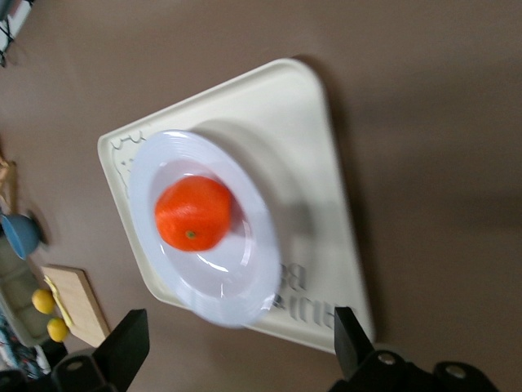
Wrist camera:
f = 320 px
how far r the fingers from the orange located at x=192, y=207
13.7 cm.
Along the hand's own axes, what displacement gets it to the tray located at x=265, y=116?
1.4 cm to the right, 11.6 cm up, 12.2 cm forward.
Estimate the straight-line distance from the gripper tips to the plate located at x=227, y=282.
20.9 cm.
